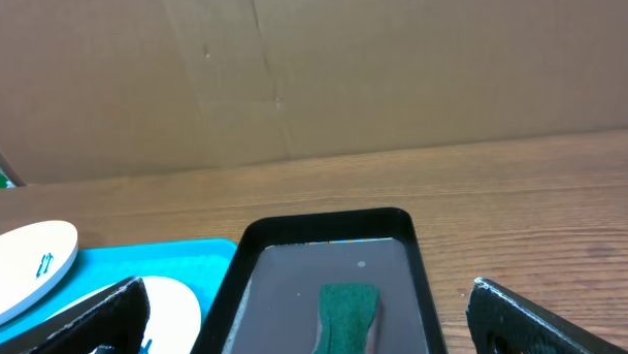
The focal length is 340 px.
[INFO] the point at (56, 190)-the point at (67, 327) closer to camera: The point at (67, 327).
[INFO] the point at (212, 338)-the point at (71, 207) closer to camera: The point at (212, 338).
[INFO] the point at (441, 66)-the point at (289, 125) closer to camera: The point at (441, 66).
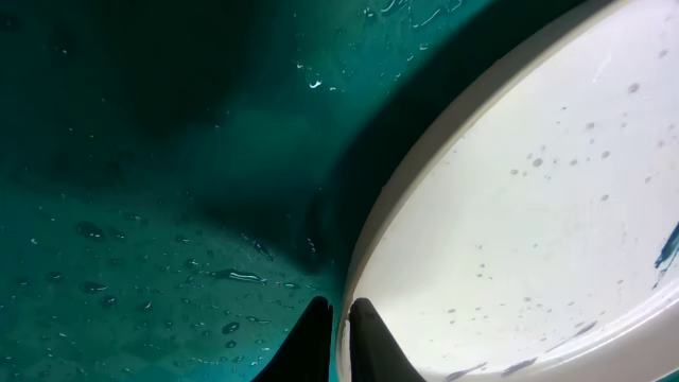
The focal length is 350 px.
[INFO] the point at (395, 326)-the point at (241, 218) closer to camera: The point at (241, 218).
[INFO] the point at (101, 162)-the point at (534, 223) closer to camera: The point at (101, 162).
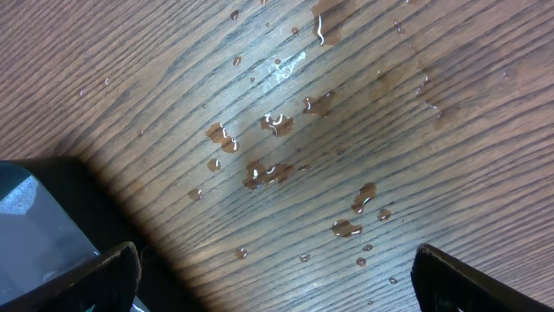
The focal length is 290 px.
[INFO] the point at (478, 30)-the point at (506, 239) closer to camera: The point at (478, 30).
